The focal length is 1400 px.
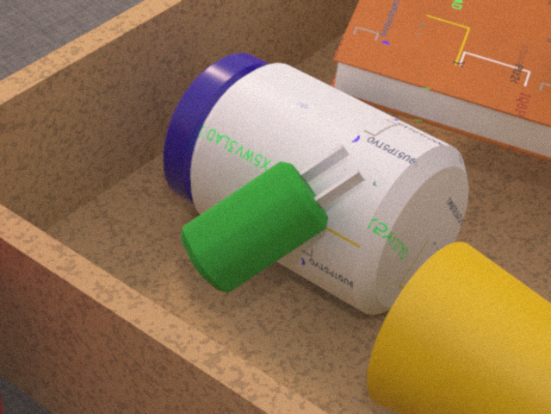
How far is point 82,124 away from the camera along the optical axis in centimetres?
56.9

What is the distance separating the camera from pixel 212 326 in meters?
0.540

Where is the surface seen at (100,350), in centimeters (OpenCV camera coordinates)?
(-5.8, 4.7, 46.1)

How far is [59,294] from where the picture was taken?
46.0 centimetres

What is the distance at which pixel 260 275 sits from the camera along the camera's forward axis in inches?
22.14

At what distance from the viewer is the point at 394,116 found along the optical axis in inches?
25.49

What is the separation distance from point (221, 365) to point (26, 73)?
173mm

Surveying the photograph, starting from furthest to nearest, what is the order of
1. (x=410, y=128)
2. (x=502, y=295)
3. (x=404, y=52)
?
(x=404, y=52)
(x=410, y=128)
(x=502, y=295)

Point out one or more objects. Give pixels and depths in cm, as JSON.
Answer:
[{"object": "plug", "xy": [263, 222], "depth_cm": 48.6}]

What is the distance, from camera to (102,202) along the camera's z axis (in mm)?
595

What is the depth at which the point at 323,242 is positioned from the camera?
51.3 centimetres

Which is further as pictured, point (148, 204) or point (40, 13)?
point (40, 13)

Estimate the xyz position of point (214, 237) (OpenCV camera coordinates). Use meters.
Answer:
(-0.021, 0.011, 0.490)

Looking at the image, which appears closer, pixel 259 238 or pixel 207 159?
pixel 259 238

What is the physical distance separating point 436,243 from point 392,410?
78 millimetres

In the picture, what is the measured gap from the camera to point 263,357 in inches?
20.78

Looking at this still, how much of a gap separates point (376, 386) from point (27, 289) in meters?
0.123

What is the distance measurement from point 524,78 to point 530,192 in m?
0.067
